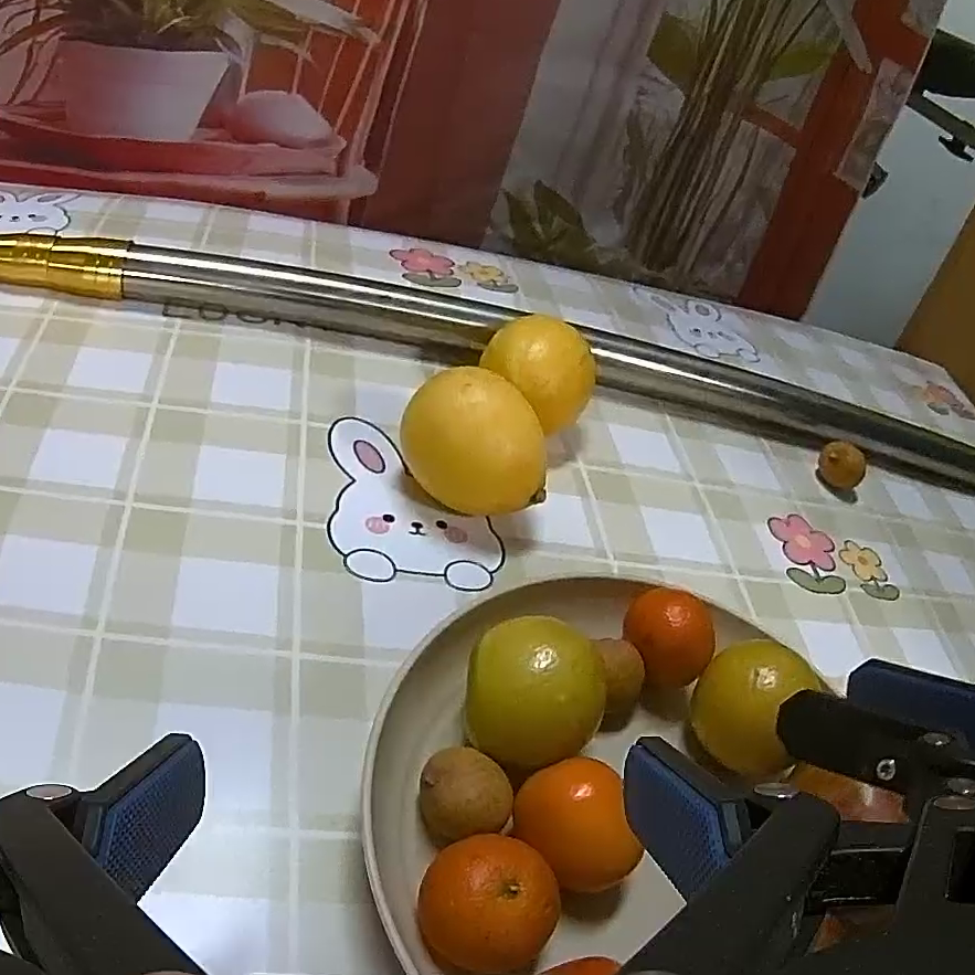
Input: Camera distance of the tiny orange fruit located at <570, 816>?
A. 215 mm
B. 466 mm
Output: A.
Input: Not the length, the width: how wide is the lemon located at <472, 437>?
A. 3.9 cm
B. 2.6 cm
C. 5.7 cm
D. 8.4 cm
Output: C.
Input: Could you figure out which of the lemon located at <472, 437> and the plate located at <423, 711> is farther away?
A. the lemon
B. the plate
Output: A.
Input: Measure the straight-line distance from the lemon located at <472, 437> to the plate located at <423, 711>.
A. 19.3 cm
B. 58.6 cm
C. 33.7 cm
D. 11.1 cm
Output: D.
